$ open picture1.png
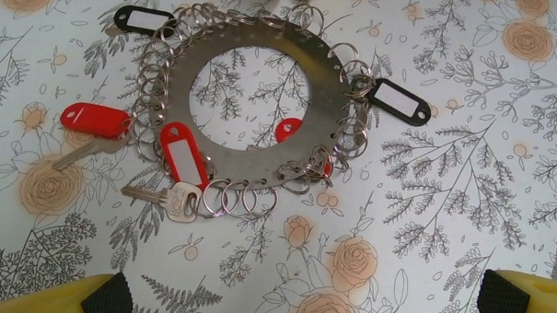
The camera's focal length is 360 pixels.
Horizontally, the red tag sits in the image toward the left.
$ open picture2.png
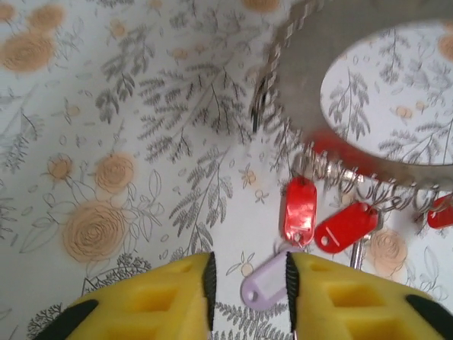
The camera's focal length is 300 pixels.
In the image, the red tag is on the right.
